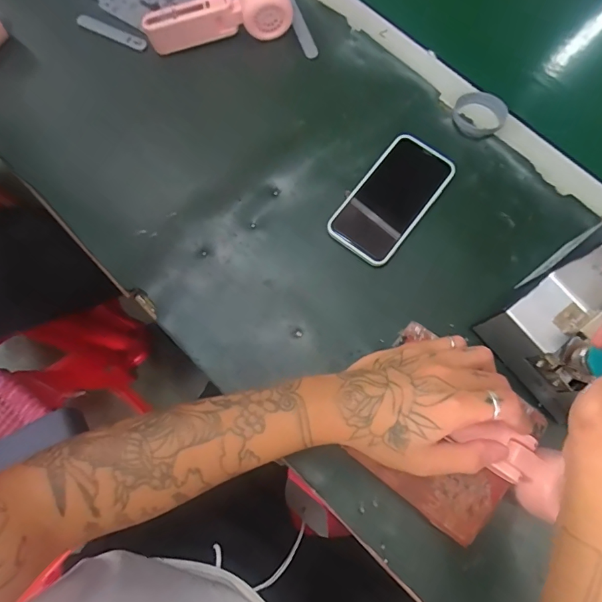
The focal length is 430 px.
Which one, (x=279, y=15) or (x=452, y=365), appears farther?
(x=279, y=15)

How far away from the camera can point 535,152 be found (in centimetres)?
46.4

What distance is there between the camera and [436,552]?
37.4 cm

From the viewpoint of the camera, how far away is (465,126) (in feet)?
1.560

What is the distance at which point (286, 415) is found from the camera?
0.328m

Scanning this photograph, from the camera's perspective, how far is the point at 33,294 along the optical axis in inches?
26.09

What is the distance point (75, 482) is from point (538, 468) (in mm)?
355

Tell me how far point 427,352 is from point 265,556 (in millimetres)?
362

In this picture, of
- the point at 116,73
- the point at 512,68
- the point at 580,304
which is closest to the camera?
the point at 580,304

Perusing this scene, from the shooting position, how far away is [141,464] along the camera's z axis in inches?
12.52

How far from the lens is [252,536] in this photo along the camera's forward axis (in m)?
0.533

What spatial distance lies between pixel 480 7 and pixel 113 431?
1468 mm

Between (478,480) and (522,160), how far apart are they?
336mm

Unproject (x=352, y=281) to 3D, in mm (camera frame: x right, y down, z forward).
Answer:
(53, -20, 440)

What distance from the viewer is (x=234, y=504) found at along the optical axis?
540 mm

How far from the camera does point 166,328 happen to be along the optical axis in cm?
41.8

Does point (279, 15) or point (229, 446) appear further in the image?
point (279, 15)

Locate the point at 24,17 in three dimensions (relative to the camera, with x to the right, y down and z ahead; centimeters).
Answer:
(-45.4, -46.5, 70.1)

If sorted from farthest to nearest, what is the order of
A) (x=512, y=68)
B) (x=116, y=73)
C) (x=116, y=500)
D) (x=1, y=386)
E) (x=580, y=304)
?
(x=512, y=68) > (x=1, y=386) > (x=116, y=73) > (x=580, y=304) > (x=116, y=500)

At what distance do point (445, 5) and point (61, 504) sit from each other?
1.463 metres

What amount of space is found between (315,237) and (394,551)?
11.90 inches

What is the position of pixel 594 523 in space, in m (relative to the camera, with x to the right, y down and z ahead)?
(0.175, 0.133, 0.255)

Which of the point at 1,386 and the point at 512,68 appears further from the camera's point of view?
the point at 512,68
